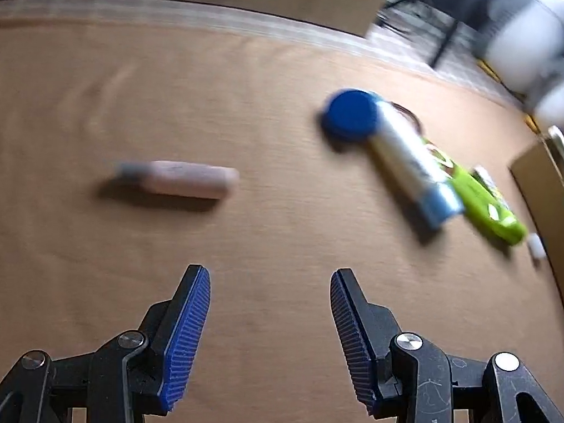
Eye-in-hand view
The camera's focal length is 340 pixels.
If someone viewed this photo upside down, would the small pink bottle at <180, 182> look lower than the blue cap at <352, 115> to them?
[A] yes
[B] no
B
If the blue cap at <352, 115>'s image x-coordinate (increasing rightward) were mistakenly reported using the small pink bottle at <180, 182>'s, would the value be too small or too large?
[A] too small
[B] too large
A
To separate the blue cap at <352, 115> from the small pink bottle at <180, 182> by inserting the gripper between them, on which side of the blue cap at <352, 115> does it enter in the image, left or right?
[A] left
[B] right
A
